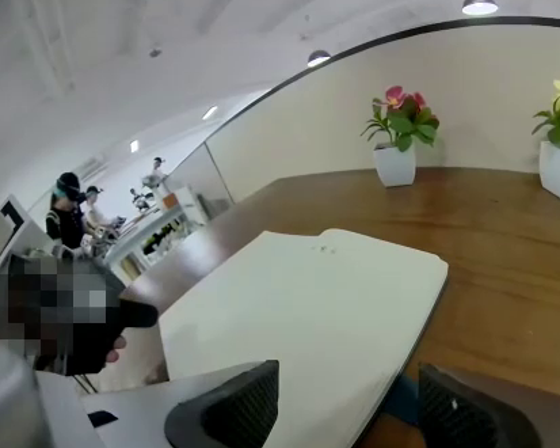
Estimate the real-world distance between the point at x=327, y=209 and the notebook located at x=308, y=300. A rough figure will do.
201mm

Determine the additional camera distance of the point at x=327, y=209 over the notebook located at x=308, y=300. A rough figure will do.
173mm

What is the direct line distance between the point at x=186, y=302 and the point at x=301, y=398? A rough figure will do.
215mm

